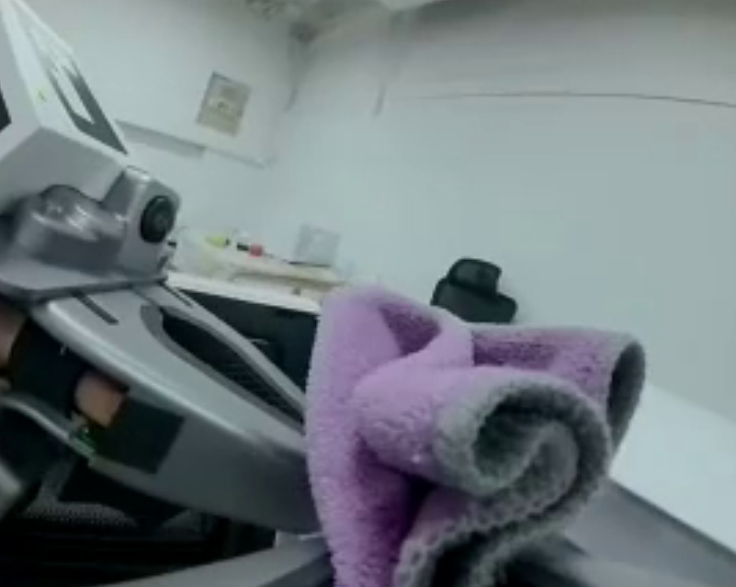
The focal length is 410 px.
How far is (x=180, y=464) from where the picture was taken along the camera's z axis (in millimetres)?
95

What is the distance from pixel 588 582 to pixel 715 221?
1929 mm

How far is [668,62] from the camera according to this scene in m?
1.605

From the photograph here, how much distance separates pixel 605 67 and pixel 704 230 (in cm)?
105.4

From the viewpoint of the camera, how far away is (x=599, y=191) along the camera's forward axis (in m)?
1.802

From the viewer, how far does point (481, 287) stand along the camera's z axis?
205.4 cm

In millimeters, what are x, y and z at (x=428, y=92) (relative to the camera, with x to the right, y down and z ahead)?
(404, -1456, 2873)

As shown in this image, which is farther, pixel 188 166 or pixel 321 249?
pixel 188 166

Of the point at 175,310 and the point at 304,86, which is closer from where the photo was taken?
the point at 175,310

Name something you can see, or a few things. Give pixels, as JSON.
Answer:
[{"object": "folded cloth", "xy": [434, 522]}]

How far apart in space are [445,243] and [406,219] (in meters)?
0.417

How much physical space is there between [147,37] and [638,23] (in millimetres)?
4023

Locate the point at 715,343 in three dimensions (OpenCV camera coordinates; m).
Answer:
(1.356, 0.169, 1.297)

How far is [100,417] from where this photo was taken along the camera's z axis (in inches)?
3.74

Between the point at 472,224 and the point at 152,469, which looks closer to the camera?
the point at 152,469

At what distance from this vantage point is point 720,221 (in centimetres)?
135.1

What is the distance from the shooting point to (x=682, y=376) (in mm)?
1372

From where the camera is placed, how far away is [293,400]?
0.145 m
